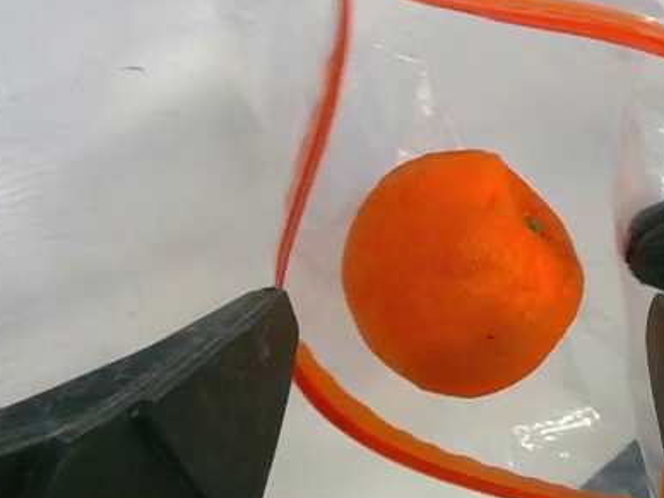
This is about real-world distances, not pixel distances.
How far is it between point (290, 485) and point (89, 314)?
0.12 metres

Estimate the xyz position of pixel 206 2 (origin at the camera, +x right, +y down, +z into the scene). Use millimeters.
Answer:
(-54, -110, 347)

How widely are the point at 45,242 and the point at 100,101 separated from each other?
60 mm

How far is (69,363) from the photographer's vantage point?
31.3cm

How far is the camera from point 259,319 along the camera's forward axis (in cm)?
13.4

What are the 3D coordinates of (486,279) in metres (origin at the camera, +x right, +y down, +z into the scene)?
(0.036, 0.007, 0.171)

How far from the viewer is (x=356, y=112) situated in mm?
380

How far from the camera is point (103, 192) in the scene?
0.32 metres

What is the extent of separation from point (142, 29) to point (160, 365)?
25.5cm

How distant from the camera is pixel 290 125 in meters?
0.36

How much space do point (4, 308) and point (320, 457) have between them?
148mm

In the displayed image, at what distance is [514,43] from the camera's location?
0.43 m

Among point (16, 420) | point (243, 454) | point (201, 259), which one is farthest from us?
point (201, 259)

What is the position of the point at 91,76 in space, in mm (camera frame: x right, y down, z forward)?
(-94, -70, 322)

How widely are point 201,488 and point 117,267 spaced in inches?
8.79

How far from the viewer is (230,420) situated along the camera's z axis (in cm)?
12.2

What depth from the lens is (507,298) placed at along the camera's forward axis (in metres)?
0.17

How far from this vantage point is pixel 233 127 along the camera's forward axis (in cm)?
34.9

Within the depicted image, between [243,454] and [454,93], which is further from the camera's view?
[454,93]

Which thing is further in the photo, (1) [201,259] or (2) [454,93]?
(2) [454,93]

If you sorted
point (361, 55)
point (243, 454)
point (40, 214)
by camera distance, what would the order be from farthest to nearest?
point (361, 55)
point (40, 214)
point (243, 454)

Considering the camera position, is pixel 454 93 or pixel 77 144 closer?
pixel 77 144

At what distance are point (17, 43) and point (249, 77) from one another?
9.2 centimetres
